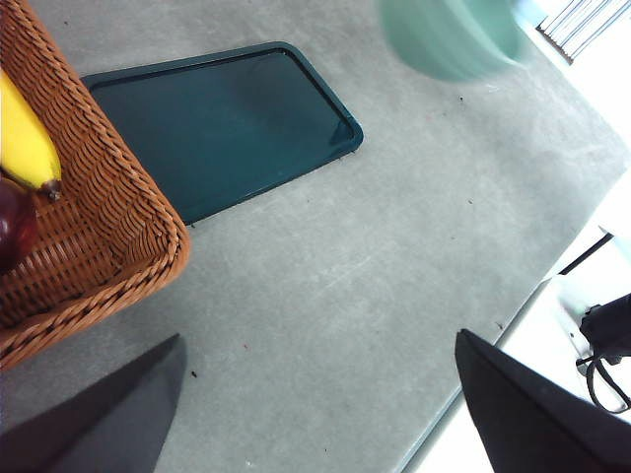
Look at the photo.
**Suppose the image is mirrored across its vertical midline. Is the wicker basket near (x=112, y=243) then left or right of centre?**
right

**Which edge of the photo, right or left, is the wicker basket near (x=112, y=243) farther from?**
right

